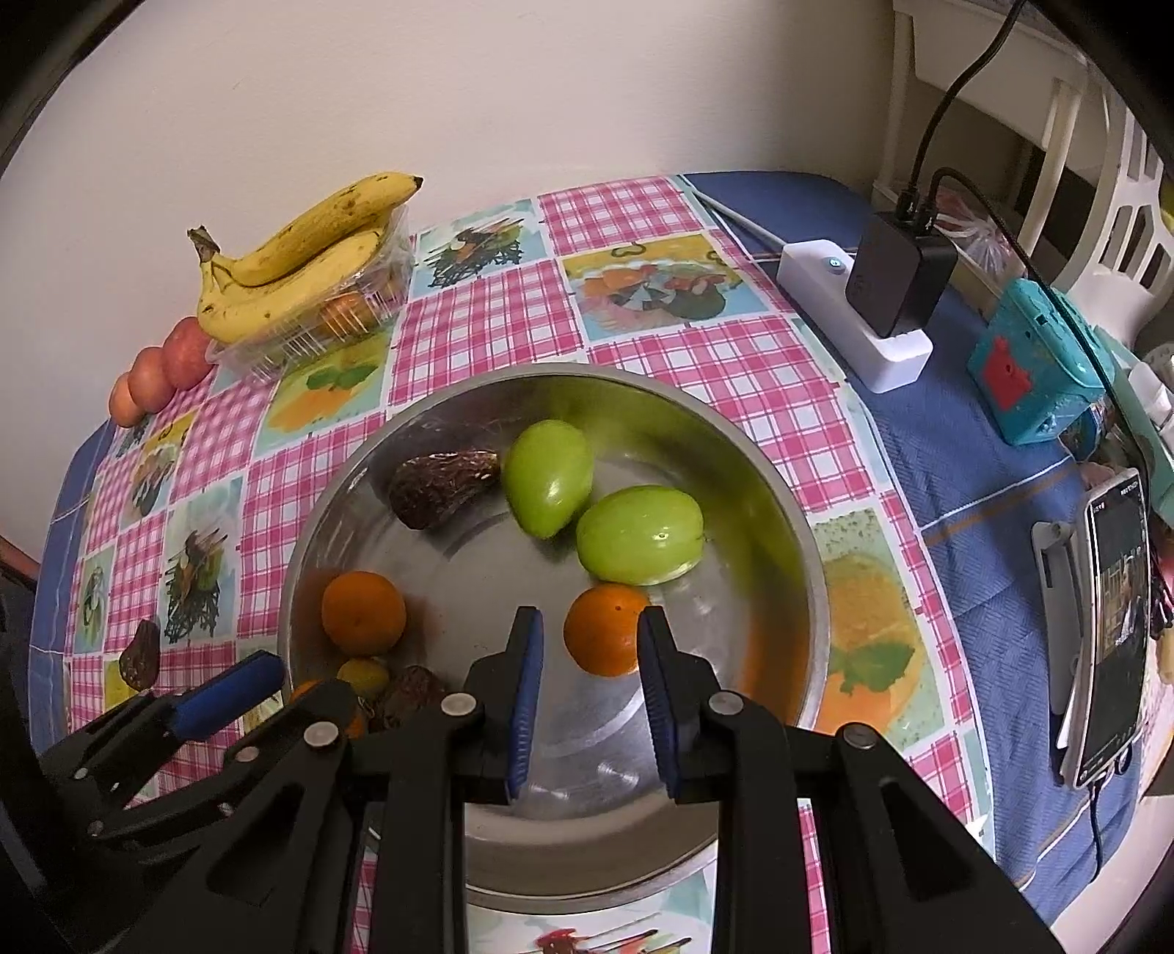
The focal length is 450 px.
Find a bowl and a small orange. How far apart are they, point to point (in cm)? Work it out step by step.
Bowl: pixel (593, 833), depth ≈ 14.7 cm
Small orange: pixel (601, 617), depth ≈ 16.2 cm
Offset across the image ≈ 9.1 cm
Depth offset = 16.2 - 14.7 = 1.5 cm
Straight-line distance = √(offset across the image² + depth offset²) = √(9.1² + 1.5²) = 9.2 cm
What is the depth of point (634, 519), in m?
0.171
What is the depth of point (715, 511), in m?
0.194
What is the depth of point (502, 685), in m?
0.087
